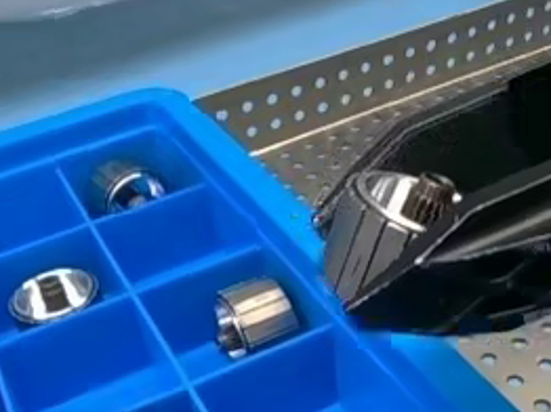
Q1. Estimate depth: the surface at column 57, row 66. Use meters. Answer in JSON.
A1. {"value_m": 0.565}

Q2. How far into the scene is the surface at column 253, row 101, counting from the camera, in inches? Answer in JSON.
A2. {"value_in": 18.6}

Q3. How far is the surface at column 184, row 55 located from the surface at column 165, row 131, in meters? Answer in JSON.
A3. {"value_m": 0.214}

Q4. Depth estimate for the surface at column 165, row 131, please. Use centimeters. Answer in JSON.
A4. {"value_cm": 36.6}

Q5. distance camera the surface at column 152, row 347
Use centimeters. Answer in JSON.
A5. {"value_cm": 28.2}

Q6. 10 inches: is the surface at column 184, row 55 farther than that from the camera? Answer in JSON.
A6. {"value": true}

